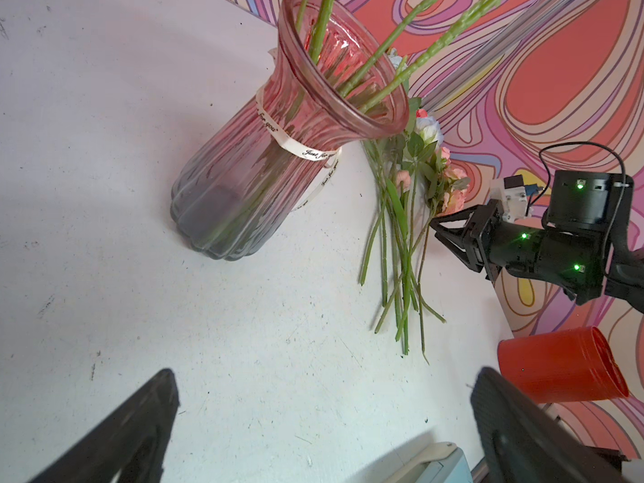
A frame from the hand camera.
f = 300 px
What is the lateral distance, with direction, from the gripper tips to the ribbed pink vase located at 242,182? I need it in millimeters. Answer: left: 59
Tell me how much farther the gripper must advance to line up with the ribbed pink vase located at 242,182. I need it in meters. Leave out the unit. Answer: 0.152
